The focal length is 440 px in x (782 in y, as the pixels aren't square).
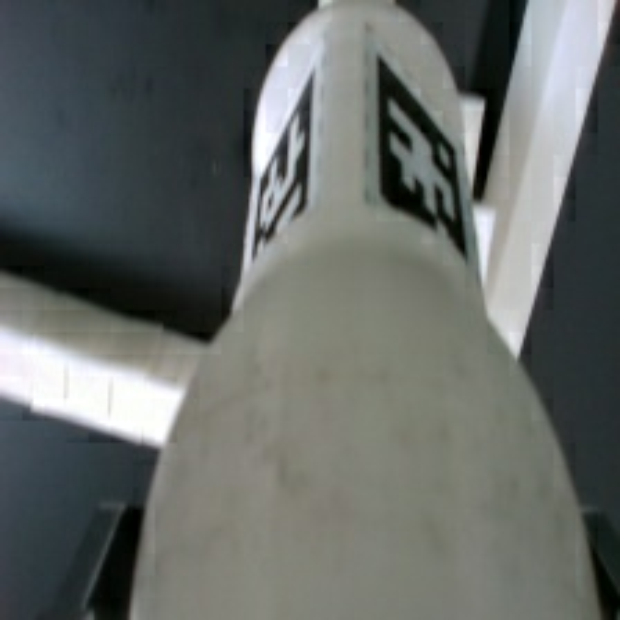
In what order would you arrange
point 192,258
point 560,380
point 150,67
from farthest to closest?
point 560,380 → point 192,258 → point 150,67

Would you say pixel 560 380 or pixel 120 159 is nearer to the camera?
pixel 120 159

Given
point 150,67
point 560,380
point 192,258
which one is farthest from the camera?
point 560,380

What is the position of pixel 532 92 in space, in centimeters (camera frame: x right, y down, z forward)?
(9.6, -5.3, 19.3)

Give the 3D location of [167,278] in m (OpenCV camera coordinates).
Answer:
(-0.076, -0.008, 0.227)

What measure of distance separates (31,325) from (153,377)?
2.44 inches

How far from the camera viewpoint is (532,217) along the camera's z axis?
20.3 cm

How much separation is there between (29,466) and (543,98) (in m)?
0.287

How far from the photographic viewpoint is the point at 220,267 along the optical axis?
0.746ft

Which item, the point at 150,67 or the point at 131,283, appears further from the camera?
the point at 131,283

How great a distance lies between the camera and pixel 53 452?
249 millimetres

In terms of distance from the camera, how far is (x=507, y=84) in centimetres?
21.3

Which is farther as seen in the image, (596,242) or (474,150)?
(596,242)

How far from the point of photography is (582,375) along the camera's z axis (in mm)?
256

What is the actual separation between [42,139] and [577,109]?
241 millimetres

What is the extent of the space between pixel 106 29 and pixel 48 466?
0.146 meters

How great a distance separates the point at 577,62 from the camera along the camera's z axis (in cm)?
18.2

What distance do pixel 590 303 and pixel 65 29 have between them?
279mm

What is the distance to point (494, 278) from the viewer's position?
21.6 cm

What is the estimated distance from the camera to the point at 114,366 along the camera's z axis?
0.208 metres

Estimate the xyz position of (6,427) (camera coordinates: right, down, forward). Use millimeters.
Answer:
(-171, 38, 243)

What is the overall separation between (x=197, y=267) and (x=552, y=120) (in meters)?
0.171

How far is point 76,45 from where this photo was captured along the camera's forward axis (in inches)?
7.80
